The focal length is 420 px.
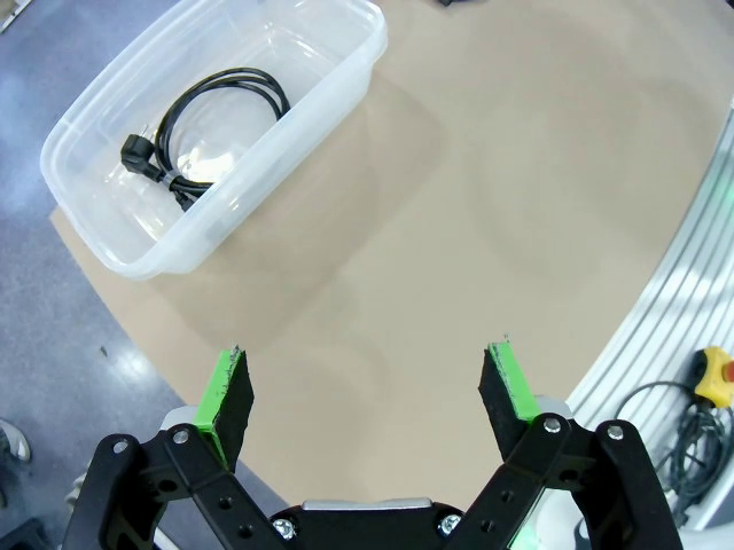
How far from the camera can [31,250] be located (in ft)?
4.481

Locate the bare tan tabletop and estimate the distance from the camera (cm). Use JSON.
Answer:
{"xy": [482, 229], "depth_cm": 41.3}

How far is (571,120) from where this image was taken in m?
0.430

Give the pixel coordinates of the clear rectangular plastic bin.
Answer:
[345, 69]

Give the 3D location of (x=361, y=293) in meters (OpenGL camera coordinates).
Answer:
(-0.004, -0.012, -0.407)

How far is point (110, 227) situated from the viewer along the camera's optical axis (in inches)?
13.95

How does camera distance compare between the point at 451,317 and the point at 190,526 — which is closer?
the point at 451,317

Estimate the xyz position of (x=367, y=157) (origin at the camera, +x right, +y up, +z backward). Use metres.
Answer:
(0.001, 0.131, -0.426)

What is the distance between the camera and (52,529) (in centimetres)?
118.8

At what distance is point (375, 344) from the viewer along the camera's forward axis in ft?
1.311

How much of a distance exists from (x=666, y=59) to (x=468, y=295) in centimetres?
50.4

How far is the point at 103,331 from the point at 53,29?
178.9cm

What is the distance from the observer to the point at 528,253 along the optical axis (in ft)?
1.342

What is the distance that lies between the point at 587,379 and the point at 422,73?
46.9 cm

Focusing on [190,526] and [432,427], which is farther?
[190,526]

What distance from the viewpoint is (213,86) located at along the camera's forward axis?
0.414 metres

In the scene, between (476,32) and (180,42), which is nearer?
(180,42)

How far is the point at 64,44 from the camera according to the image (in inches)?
58.87

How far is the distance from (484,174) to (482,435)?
10.66 inches
